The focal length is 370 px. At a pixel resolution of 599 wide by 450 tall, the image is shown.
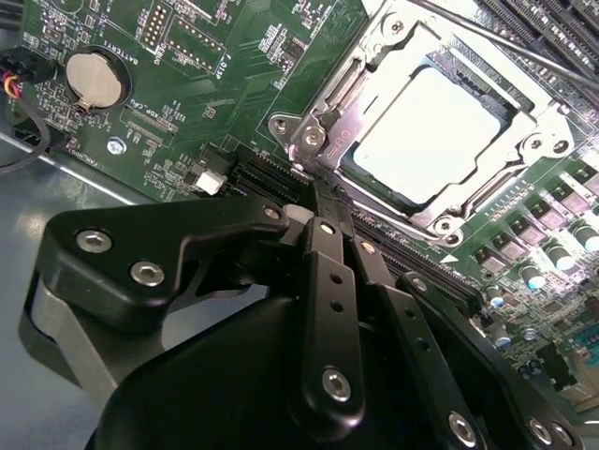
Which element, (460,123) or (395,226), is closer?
(460,123)

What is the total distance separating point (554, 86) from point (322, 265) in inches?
4.28

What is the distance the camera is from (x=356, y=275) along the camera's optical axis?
0.11 meters

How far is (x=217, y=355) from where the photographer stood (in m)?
0.07

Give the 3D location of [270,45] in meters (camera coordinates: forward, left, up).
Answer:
(0.129, 0.010, 0.062)

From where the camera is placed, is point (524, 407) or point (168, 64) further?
point (168, 64)

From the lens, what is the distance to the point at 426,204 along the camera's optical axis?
6.10 inches

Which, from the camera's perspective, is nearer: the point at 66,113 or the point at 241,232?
the point at 241,232

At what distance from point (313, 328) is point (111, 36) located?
0.13m

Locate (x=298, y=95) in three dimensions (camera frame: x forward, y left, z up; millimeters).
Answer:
(139, 0, 48)

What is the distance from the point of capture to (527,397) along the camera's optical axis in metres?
0.09

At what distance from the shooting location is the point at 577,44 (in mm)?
122

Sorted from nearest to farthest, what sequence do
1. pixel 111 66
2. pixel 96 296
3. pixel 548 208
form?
1. pixel 96 296
2. pixel 111 66
3. pixel 548 208

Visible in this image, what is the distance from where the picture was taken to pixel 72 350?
6.8cm

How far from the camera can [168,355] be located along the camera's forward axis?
0.06 m

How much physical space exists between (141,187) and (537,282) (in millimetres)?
187

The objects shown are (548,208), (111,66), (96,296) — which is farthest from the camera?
(548,208)

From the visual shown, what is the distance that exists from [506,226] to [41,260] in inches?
6.73

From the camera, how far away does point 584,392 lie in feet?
0.62

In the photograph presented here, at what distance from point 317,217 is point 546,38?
95mm

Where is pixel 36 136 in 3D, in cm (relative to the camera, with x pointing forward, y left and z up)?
(14.8, 10.5, 3.5)

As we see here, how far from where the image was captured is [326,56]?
13.0cm

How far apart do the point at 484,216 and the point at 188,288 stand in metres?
0.13
